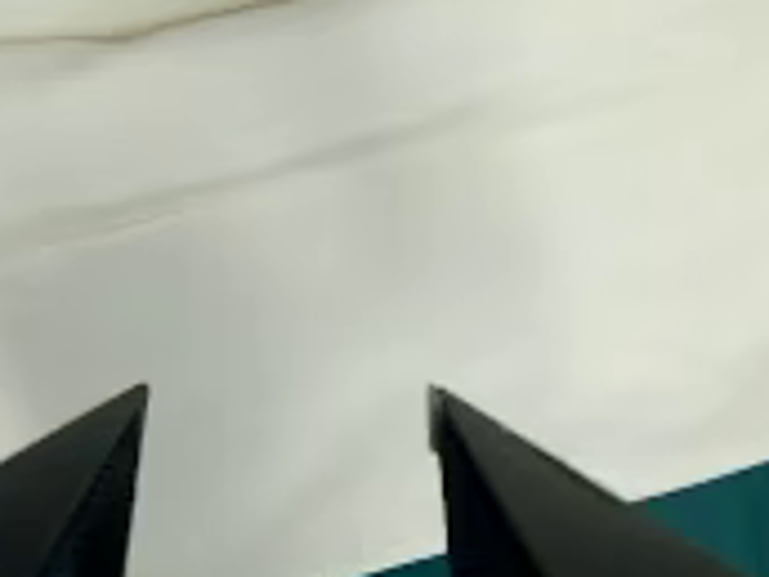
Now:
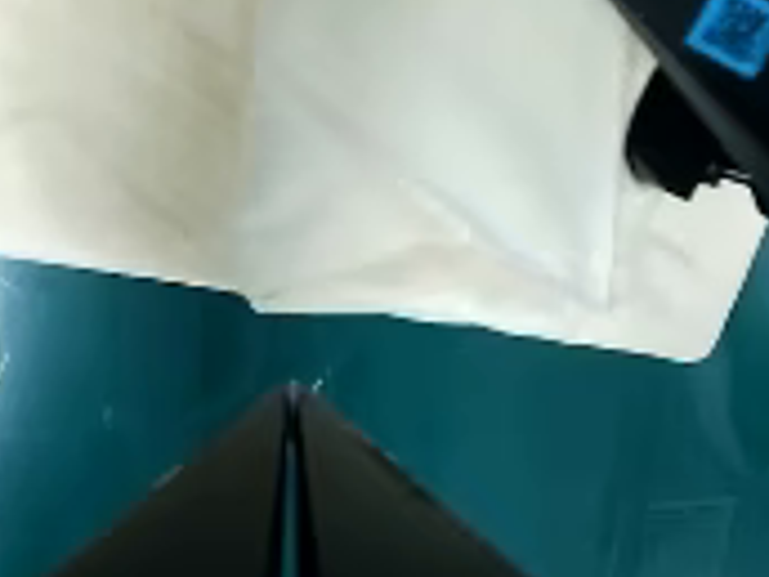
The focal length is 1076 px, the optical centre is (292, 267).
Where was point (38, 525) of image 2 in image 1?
out of view
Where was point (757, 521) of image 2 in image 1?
out of view
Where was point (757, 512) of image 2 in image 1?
out of view
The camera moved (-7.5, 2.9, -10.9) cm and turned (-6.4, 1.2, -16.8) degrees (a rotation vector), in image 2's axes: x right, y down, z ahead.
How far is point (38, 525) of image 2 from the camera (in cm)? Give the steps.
Same point in image 1: out of view, so can't triangulate
Depth ≈ 41.4 cm
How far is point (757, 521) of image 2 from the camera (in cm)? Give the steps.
Same point in image 1: out of view, so can't triangulate
Depth ≈ 47.1 cm
